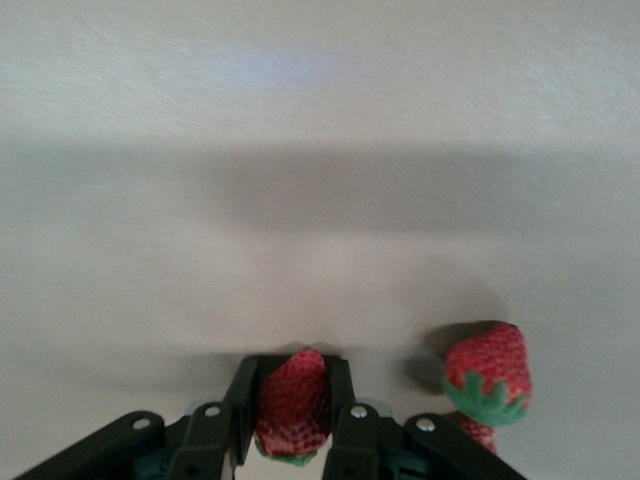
Would the surface at (410, 72) be farther from the viewpoint than the surface at (552, 289)? Return a boolean.
false
What's farther from the viewpoint: the surface at (425, 259) or the surface at (170, 27)?
the surface at (425, 259)
Using depth, how far is the red strawberry at pixel (292, 406) from the surface at (290, 167)? Use centimetres. No need to be exact. Don't use digits.
nine centimetres
